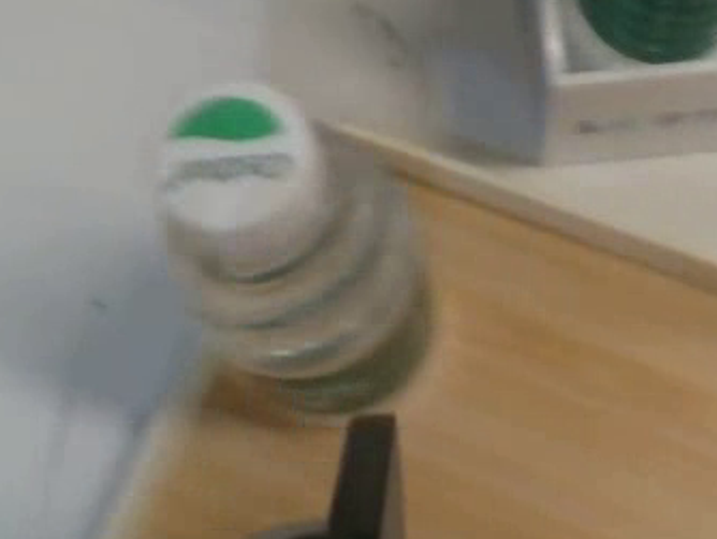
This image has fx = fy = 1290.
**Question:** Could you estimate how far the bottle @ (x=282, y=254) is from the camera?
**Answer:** About 26.6 centimeters.

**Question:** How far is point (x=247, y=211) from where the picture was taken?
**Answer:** About 24.8 centimeters.

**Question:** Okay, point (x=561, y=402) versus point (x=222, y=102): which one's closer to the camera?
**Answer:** Point (x=222, y=102).

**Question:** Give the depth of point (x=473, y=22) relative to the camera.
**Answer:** About 45.4 centimeters.

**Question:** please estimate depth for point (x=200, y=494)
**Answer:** About 42.0 centimeters.

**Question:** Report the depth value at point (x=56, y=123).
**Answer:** About 45.9 centimeters.

